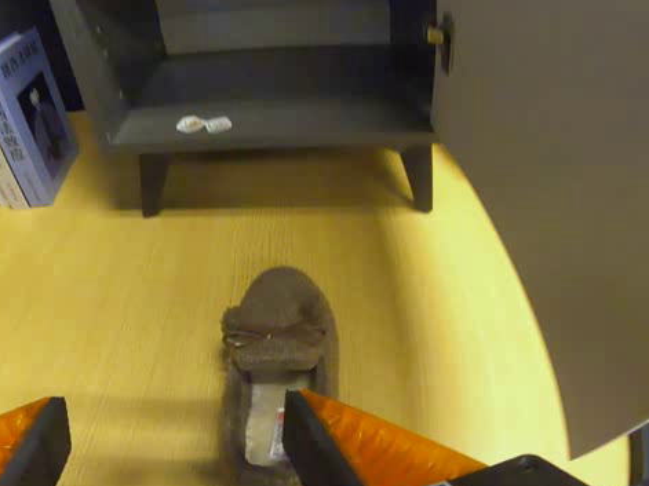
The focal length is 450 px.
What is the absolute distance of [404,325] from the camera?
428mm

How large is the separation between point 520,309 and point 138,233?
1.471ft

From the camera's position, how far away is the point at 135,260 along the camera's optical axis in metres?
0.481

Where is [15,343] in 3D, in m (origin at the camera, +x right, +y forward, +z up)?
(-0.309, 0.379, -0.129)

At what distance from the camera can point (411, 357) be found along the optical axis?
15.76 inches

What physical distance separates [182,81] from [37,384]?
469 millimetres

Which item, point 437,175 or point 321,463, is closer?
point 321,463

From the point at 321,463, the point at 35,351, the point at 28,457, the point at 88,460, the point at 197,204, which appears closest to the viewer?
the point at 28,457

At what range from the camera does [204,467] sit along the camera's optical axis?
1.029 feet

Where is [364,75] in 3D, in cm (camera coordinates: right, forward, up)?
(6.5, 55.5, 24.5)

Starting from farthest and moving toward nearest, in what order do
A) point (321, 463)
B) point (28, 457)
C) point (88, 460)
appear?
point (88, 460), point (321, 463), point (28, 457)

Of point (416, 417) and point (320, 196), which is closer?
point (416, 417)

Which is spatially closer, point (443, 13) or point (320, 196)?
point (443, 13)

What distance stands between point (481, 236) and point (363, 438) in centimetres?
44.4

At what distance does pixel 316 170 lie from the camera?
23.96 inches

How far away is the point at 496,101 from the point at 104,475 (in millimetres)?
433

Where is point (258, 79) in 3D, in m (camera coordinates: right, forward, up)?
(-0.076, 0.551, 0.244)

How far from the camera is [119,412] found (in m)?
0.342

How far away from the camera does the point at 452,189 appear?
582 mm

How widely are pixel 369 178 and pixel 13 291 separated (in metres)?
0.479

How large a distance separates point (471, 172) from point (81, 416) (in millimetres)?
398

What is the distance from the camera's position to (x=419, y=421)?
35.1 centimetres

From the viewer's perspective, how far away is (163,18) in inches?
23.45
